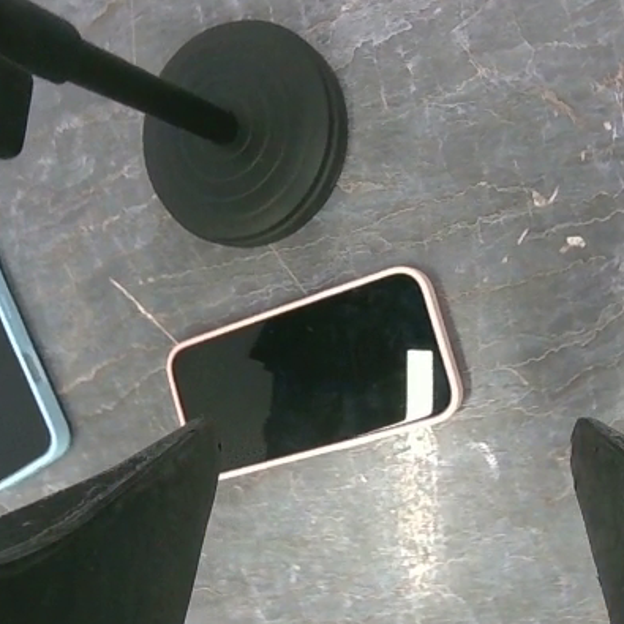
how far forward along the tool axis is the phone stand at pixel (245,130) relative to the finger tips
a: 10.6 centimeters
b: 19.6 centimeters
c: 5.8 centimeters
b
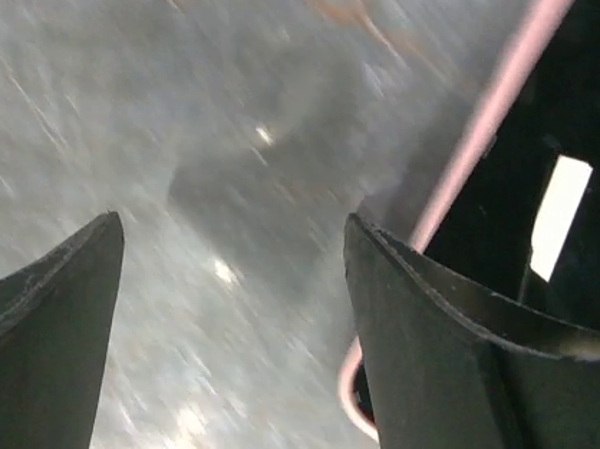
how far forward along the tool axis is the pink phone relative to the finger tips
1.5 centimeters
